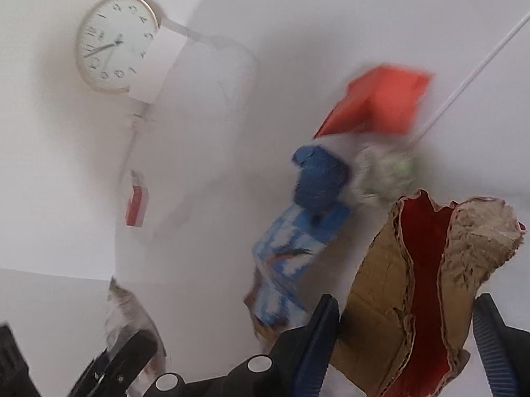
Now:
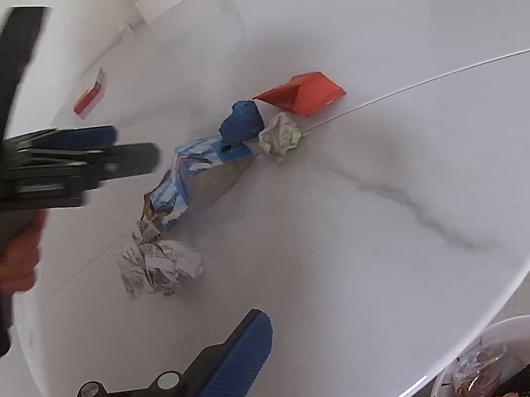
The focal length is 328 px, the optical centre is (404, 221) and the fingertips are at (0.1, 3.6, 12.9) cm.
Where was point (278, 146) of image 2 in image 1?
[386, 190]
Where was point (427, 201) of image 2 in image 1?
out of view
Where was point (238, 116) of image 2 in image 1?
[311, 175]
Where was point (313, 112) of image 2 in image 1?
[408, 122]
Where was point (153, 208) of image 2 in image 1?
[263, 324]
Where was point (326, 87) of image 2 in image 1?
[405, 81]
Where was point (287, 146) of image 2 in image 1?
[399, 184]
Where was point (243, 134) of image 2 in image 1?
[329, 192]
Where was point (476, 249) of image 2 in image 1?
out of view
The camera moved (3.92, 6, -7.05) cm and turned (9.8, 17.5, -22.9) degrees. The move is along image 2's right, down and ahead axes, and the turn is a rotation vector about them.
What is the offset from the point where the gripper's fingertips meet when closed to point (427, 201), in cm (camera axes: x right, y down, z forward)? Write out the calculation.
In image 1: out of view, so can't triangulate
Depth ≈ 22.7 cm
Right of the camera = (x − centre x) × depth ÷ focal length = (427 − 404) × 22.7 ÷ 328 = 1.6 cm
Down from the camera = (y − centre y) × depth ÷ focal length = (201 − 221) × 22.7 ÷ 328 = -1.4 cm
Offset = (right, down, depth) − fingertips = (1.6, -1.4, 22.7) − (0.1, 3.6, 12.9) = (1.5, -5.0, 9.8) cm
Between the fingers? no
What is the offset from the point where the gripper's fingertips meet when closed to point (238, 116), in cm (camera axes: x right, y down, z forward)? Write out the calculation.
In image 1: (311, 175)
Lens distortion: too large to triangulate
Depth ≈ 24.8 cm
Right of the camera ≈ -14.4 cm
Down from the camera ≈ -9.1 cm
Offset = (right, down, depth) − fingertips = (-14.4, -9.1, 24.8) − (0.1, 3.6, 12.9) = (-14.5, -12.7, 11.9) cm
Between the fingers? no
